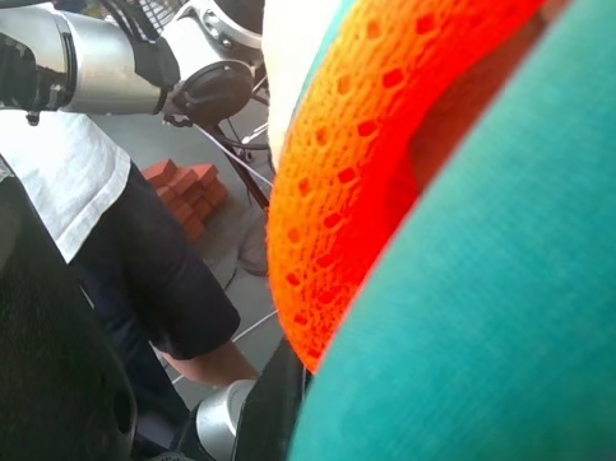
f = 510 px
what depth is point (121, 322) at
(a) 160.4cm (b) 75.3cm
b
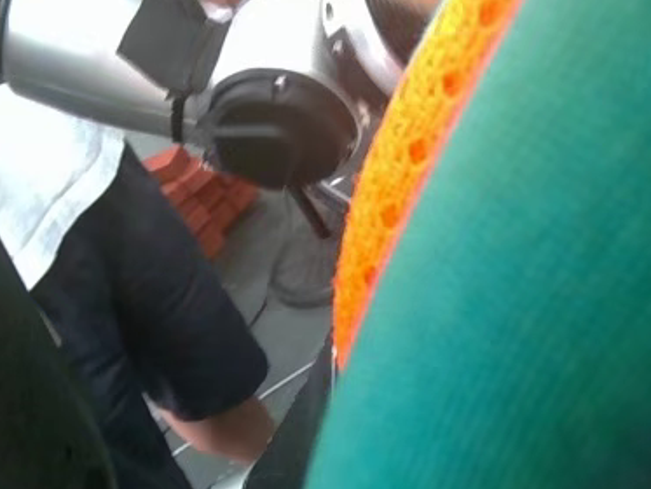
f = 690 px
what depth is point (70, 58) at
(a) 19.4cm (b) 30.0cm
b
